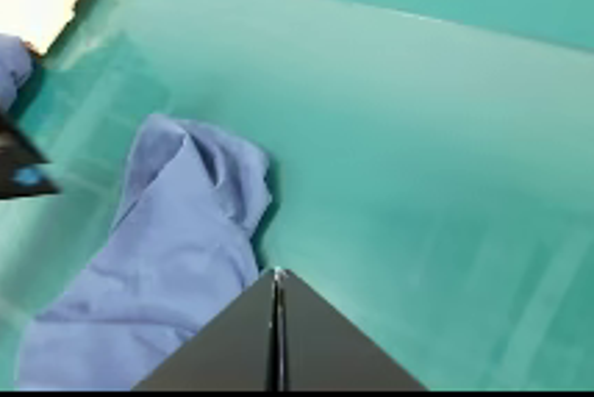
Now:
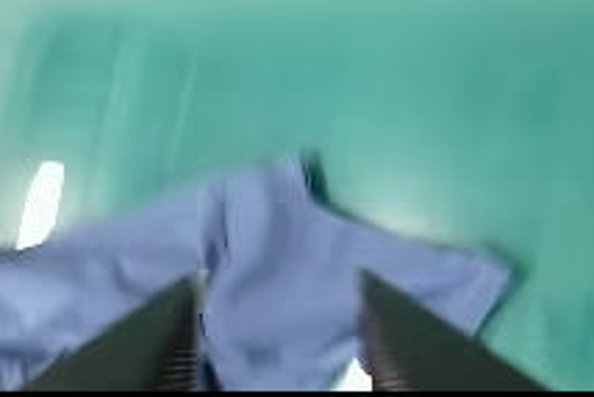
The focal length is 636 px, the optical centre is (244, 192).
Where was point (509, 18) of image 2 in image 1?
[551, 153]
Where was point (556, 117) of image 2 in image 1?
[568, 220]
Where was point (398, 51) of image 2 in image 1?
[473, 151]
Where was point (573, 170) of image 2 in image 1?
[573, 253]
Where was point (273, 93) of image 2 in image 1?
[377, 151]
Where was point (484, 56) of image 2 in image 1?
[530, 171]
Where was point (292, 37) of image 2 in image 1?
[400, 120]
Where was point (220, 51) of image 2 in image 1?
[343, 112]
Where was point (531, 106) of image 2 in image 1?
[554, 209]
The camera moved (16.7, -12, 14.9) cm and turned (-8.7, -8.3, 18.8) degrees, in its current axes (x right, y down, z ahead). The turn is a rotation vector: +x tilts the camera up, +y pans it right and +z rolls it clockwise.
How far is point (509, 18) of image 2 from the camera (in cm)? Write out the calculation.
Match in image 1: (551, 153)
Lens distortion: small
Without the rotation = (551, 153) rotated by (8.7, 8.3, -18.8) degrees = (636, -78)
Shift in x = 636 − 509 = 127 px
Pixels from centre = 636 − 244 = 392 px
Depth = (focal length × move right − pixels from centre × move ahead) / shift = (636 × 16.7 − 392 × 14.9) / 127 = (10621.2 − 5840.8) / 127 = 4780.4 / 127 = 37.6 cm
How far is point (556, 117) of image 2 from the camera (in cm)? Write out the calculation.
Match in image 1: (568, 220)
Lens distortion: small
Without the rotation = (568, 220) rotated by (8.7, 8.3, -18.8) degrees = (674, -12)
Shift in y = -12 − 117 = -129 px
Pixels from centre = -12 − 192 = -204 px
Depth = (focal length × move down − pixels from centre × move ahead) / shift = (636 × (-12) − (-204) × 14.9) / (-129) = (-7632 − (-3039.6)) / (-129) = -4592.4 / (-129) = 35.6 cm
